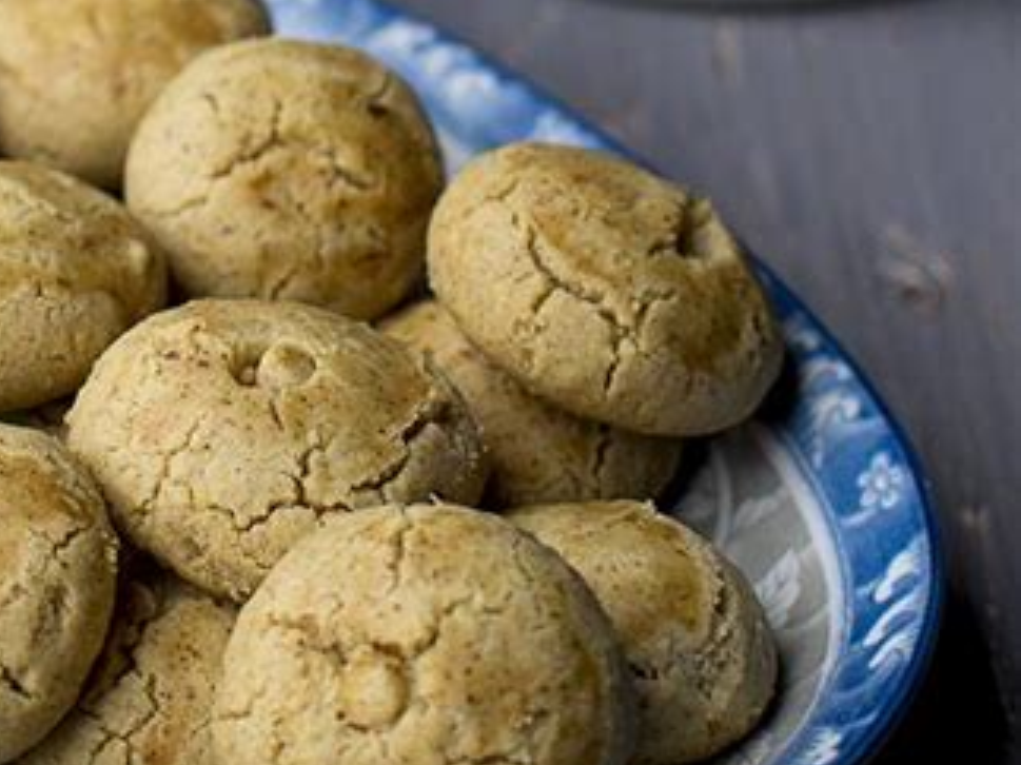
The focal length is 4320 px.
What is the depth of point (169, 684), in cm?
53.1
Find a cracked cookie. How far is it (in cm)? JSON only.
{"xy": [421, 712], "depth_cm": 50.4}
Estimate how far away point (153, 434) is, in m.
0.54
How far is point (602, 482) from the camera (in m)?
0.56
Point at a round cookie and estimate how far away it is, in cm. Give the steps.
Location: (263, 434)
Edge pixels: (71, 444), (472, 422)
Span in pixels = √((472 - 71)² + (444 - 422)²) = 402 px
True span ≈ 5.0 cm
Depth = focal length · true span / span in pixels = 4320 · 5.0 / 402 = 53.7 cm
